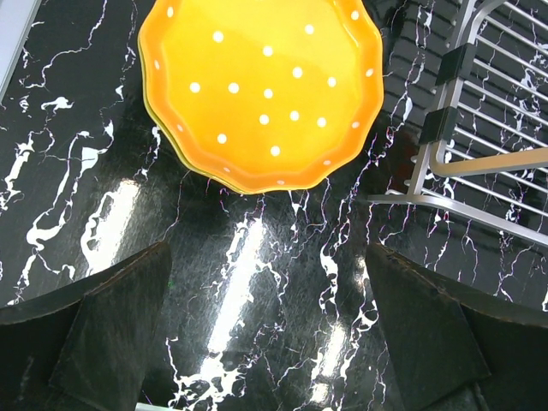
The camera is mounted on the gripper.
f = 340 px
Question: is the point at (100, 366) closer than 200 millimetres to the camera
True or false?
Answer: True.

Question: Estimate, in the real 3D scene, the distance from the point at (396, 54) to the point at (100, 366). I need it in mm.
Answer: About 380 millimetres.

Question: I'd like the distance from the camera to the point at (24, 105). I need it in mm.
Answer: About 267 millimetres.

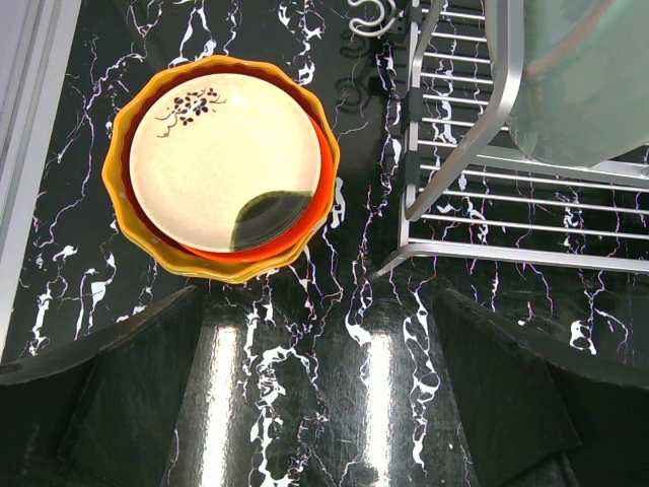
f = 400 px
Question: is the point at (86, 30) closer than 200 millimetres to the camera
True or false?
Answer: False.

Question: Estimate, in the real 3D scene, the distance from the point at (194, 181) to the point at (86, 30). I need it in mm.
Answer: About 242 millimetres.

Question: I'd like the distance from the camera to the point at (460, 373). I need it in mm.
Answer: About 121 millimetres.

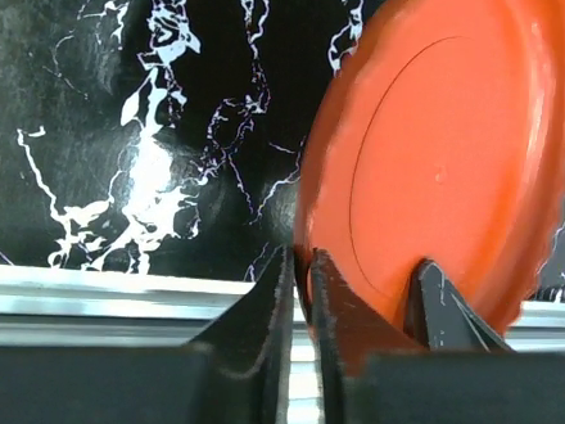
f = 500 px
Question: is the point at (227, 199) closer than 660 millimetres to the camera
True or false?
Answer: True.

Question: Estimate, in the real 3D scene, the distance from the point at (249, 181) to the point at (486, 216). I need it in mm.
Answer: About 123 millimetres.

Question: I'd like the distance from the camera to the point at (249, 181). I need it in mm.
Answer: About 272 millimetres.

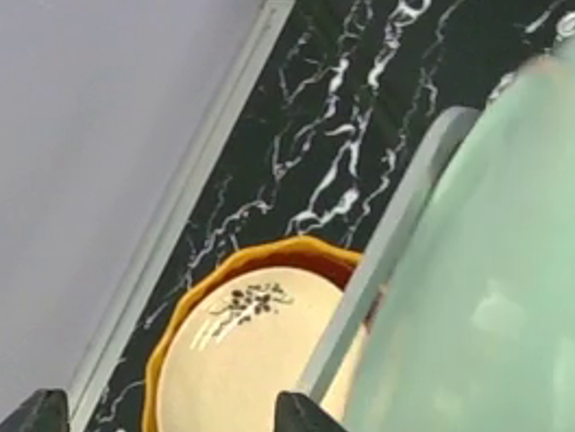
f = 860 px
Question: is the point at (404, 238) closer than 100 millimetres to the camera
True or false?
Answer: False.

Question: Estimate, in the real 3D scene, the distance from the point at (401, 173) to the point at (343, 77). I need it in mm.
Answer: About 113 millimetres.

Question: I'd like the distance from the camera to the point at (449, 217). I need it in mm.
Answer: About 296 millimetres.

